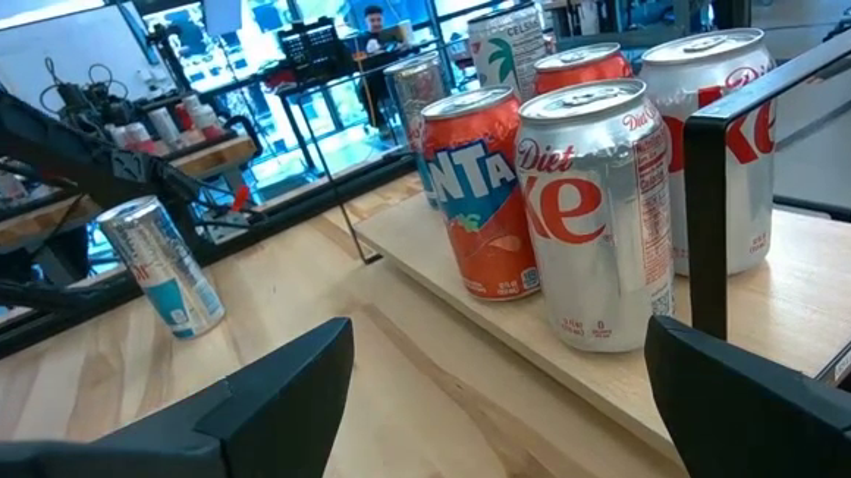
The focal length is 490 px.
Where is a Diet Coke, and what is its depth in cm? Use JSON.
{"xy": [590, 162], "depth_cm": 19.1}
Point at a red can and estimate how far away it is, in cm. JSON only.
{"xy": [593, 63], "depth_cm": 27.0}
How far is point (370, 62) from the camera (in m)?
2.893
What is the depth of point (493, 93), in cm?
27.7
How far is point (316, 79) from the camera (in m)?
2.691
